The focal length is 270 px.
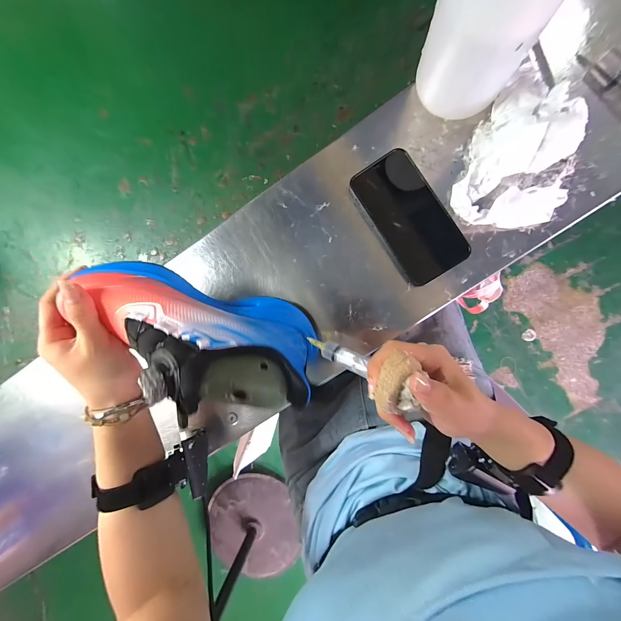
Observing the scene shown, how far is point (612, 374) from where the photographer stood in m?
0.96

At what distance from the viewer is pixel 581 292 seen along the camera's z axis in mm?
995

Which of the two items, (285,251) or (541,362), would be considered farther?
(541,362)

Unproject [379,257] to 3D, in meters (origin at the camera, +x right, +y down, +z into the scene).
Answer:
(0.081, -0.063, 0.318)

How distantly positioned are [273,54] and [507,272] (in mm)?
1023

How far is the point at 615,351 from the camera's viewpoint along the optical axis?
102.5 cm

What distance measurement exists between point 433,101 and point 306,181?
16.0cm

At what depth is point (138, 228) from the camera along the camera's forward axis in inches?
15.14

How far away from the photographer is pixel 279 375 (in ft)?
0.76

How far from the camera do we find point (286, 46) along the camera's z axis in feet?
1.19

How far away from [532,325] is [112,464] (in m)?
1.27

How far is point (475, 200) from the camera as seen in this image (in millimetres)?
297

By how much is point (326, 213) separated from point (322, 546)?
1.361ft

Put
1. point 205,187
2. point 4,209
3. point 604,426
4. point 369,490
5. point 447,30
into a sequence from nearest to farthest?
point 447,30
point 369,490
point 205,187
point 4,209
point 604,426

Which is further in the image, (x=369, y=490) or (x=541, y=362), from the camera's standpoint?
(x=541, y=362)

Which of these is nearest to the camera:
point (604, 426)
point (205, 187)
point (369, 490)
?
point (369, 490)

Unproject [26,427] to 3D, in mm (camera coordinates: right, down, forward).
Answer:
(-406, 167, 386)

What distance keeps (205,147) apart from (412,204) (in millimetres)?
288

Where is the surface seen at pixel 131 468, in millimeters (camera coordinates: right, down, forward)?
(-174, 154, 263)

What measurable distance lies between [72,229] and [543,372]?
1.38m

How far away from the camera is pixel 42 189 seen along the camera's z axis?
1.332ft

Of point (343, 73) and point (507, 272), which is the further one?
point (507, 272)

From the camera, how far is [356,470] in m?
0.36
